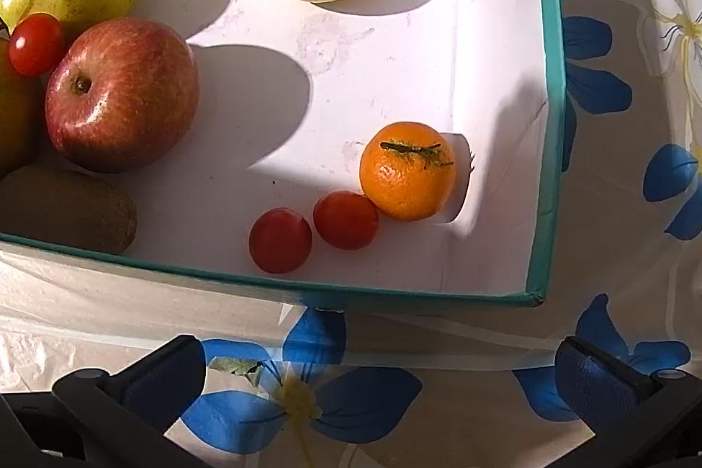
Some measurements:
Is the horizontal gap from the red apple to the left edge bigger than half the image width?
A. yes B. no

B

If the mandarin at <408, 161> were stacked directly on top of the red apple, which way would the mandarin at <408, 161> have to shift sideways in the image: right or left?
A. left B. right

A

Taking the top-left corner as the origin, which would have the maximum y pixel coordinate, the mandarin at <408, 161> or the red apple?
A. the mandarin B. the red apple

A

